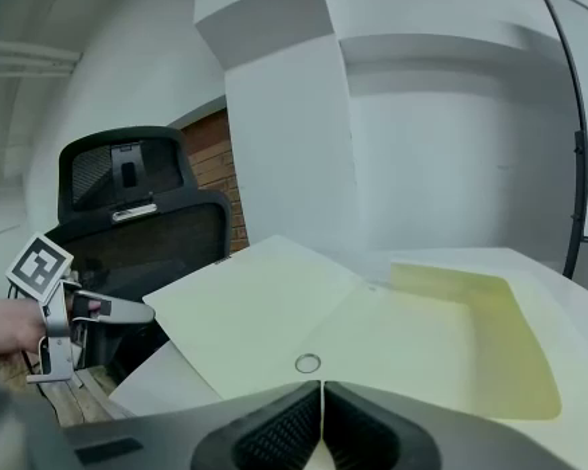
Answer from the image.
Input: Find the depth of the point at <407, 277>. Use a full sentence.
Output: From where the picture was taken, the point at <407, 277> is about 0.303 m away.
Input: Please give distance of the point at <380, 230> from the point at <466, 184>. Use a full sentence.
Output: From the point at <380, 230> to the point at <466, 184> it is 0.383 m.
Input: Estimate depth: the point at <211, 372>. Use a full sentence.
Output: The camera is separated from the point at <211, 372> by 0.198 m.
